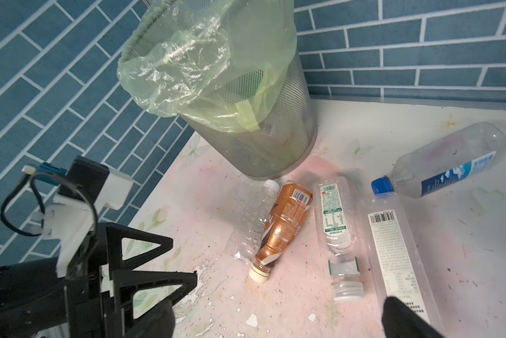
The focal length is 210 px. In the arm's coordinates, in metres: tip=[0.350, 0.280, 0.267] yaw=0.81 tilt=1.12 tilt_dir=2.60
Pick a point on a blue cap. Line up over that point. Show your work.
Blue cap: pixel (382, 184)
Going straight down, the gripper lands at: (350, 332)
Gap right in the image ≈ 0.087 m
Gap up in the image ≈ 0.173 m
Image right, in the arm's axes = (cos(yaw), sin(yaw)) = (cos(0.81), sin(0.81)) = (0.689, 0.724)
Image up, in the arm's axes = (-sin(yaw), cos(yaw)) = (-0.724, 0.689)
Move = gap right × image right + gap up × image up = 0.087 × (0.689, 0.724) + 0.173 × (-0.724, 0.689) = (-0.065, 0.182) m
New position = tip + move = (0.350, 0.280) + (-0.065, 0.182) = (0.285, 0.462) m
Length of the move = √((-0.065)² + 0.182²) = 0.193 m
Lined up to begin with (within 0.02 m)? 0.193 ≥ 0.02, so no
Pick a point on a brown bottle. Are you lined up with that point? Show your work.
Brown bottle: pixel (294, 200)
Going straight down, the gripper lands at: (350, 332)
Gap right in the image ≈ -0.047 m
Gap up in the image ≈ 0.169 m
Image right, in the arm's axes = (cos(yaw), sin(yaw)) = (cos(0.81), sin(0.81)) = (0.689, 0.724)
Image up, in the arm's axes = (-sin(yaw), cos(yaw)) = (-0.724, 0.689)
Move = gap right × image right + gap up × image up = -0.047 × (0.689, 0.724) + 0.169 × (-0.724, 0.689) = (-0.155, 0.082) m
New position = tip + move = (0.350, 0.280) + (-0.155, 0.082) = (0.195, 0.362) m
Length of the move = √((-0.155)² + 0.082²) = 0.175 m
Lined up (within 0.02 m)? 0.175 ≥ 0.02, so no
